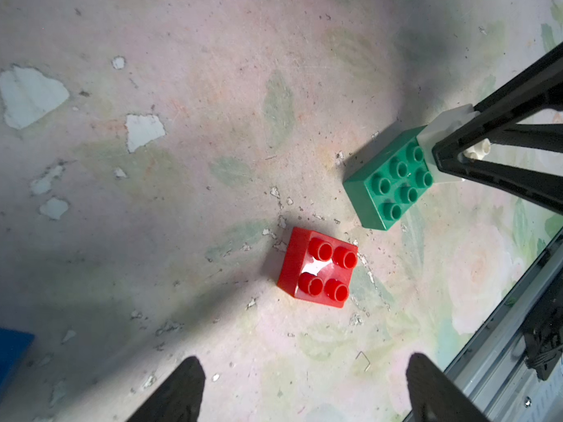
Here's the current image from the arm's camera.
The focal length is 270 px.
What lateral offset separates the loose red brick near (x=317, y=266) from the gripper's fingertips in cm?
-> right 0.6 centimetres
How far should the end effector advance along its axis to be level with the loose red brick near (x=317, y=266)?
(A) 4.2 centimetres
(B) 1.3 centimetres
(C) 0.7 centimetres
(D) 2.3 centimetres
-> A
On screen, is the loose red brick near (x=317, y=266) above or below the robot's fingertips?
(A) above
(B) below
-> A
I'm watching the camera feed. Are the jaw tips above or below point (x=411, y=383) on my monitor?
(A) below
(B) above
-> B
